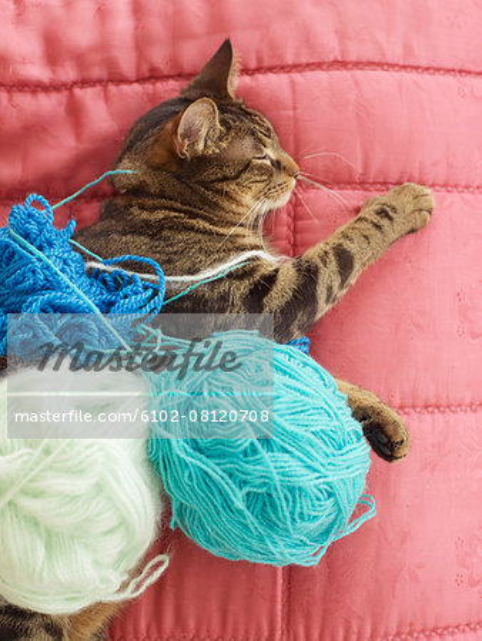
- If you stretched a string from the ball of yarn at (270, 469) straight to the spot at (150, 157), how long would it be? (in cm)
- That's roughly 26.8 centimetres.
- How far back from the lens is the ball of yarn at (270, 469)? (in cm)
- The depth is 49.8 centimetres.
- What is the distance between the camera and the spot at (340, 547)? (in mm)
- I'd estimate 627 millimetres.
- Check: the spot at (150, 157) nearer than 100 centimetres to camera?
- Yes.
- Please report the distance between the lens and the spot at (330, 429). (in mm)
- Its depth is about 516 millimetres.
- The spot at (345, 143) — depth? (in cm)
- Looks like 66.9 centimetres.
